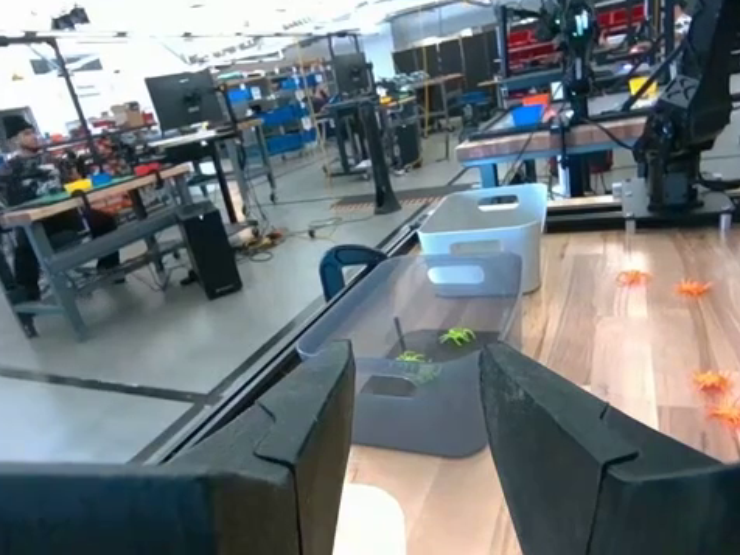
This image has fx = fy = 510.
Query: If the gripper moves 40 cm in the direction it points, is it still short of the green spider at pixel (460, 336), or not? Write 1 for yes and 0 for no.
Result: 0
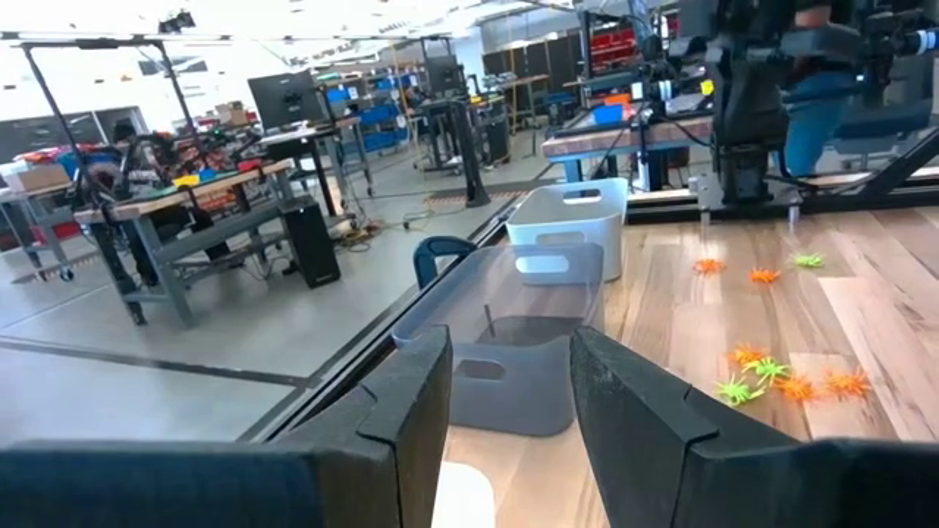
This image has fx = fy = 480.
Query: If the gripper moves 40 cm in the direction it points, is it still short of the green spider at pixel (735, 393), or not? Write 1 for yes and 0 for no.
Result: 0
